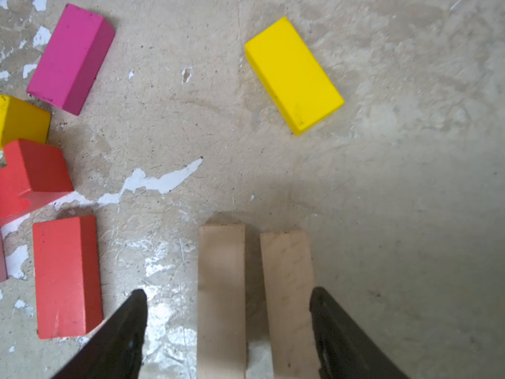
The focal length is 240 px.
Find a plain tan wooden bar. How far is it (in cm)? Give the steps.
Position in the image: (222, 313)
Edges: (197, 301), (245, 301)
Size in the image = 245 - 197 = 48 px
Actual size ~ 2.3 cm
Distance = focal length * actual size / size in the image = 240 * 2.3 / 48 = 11.5 cm
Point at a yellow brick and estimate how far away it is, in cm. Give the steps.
Position in the image: (291, 74)
Edges: (262, 32), (320, 119)
Size in the image = sqrt((320 - 262)**2 + (119 - 32)**2) = 105 px
Actual size ~ 5.7 cm
Distance = focal length * actual size / size in the image = 240 * 5.7 / 105 = 13.0 cm
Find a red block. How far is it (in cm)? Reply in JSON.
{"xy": [69, 313], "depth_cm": 12.9}
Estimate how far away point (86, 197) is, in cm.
15.1
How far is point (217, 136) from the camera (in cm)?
14.5
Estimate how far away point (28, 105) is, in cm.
14.3
